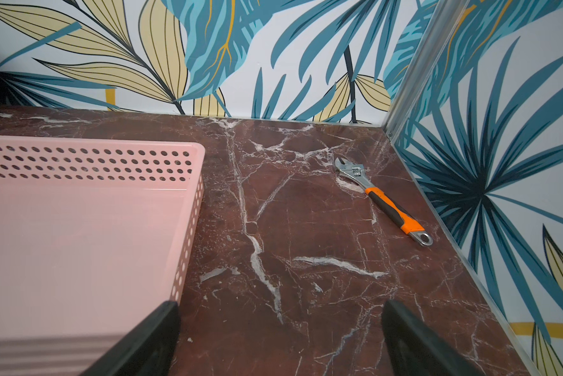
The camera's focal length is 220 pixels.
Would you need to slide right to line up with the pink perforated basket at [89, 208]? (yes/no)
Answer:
No.
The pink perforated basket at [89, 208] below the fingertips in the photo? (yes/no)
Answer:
No.
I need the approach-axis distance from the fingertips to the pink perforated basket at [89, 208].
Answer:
Roughly 20.1 cm ahead of the tips.
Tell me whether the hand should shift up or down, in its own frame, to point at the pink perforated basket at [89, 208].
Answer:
The gripper should go down.
